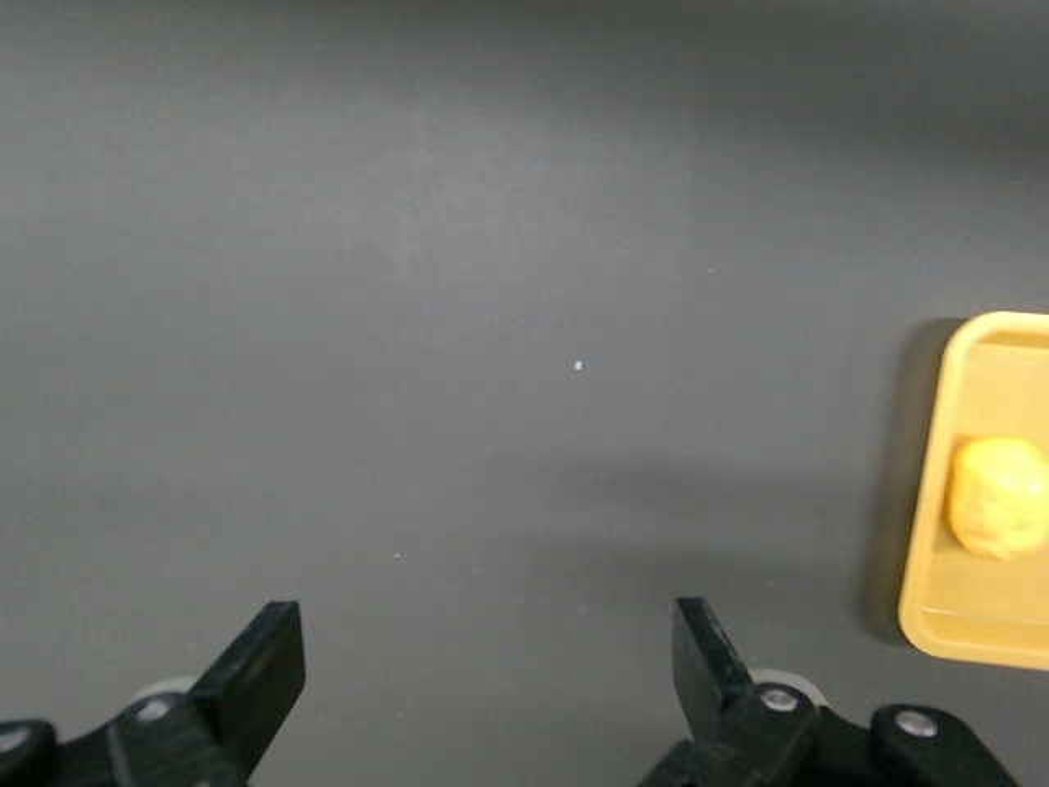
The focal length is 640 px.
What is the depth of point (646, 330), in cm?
49.4
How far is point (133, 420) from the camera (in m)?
0.535
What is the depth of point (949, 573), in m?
0.498
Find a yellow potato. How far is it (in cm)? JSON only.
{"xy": [1000, 482], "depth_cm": 43.8}
